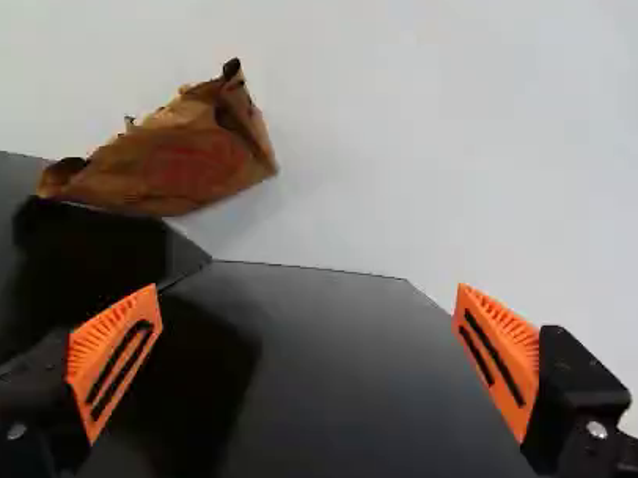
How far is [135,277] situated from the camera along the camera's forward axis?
574 millimetres

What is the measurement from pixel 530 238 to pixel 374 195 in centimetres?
39.2

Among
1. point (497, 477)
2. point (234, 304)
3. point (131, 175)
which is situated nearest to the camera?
point (497, 477)

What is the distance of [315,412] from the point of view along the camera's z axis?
0.280 meters

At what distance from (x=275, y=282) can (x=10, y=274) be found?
1.368 feet

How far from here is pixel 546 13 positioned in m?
0.899

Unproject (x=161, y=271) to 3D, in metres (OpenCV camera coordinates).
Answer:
(-0.272, 0.055, 0.642)

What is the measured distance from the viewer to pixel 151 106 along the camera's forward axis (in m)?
0.899

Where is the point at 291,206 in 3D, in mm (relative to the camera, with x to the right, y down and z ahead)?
(-69, -80, 920)

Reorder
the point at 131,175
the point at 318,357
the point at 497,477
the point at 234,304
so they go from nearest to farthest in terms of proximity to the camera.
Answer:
1. the point at 497,477
2. the point at 318,357
3. the point at 234,304
4. the point at 131,175

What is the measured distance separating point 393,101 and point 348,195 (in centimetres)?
25.6

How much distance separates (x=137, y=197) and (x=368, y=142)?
0.537m

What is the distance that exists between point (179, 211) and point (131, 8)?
1.747ft

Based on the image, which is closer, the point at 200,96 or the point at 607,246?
the point at 200,96

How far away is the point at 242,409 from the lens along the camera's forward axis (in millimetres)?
272

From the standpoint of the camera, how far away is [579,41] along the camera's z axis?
2.977 ft

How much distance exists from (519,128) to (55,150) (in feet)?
3.785

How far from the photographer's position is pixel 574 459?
10.4 centimetres

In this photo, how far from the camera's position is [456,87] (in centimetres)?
90.8

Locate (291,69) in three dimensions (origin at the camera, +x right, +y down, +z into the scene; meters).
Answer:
(-0.068, -0.415, 0.896)

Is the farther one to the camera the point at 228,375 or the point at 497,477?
the point at 228,375

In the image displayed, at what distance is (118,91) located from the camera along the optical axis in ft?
2.932

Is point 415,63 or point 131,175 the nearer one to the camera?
point 131,175
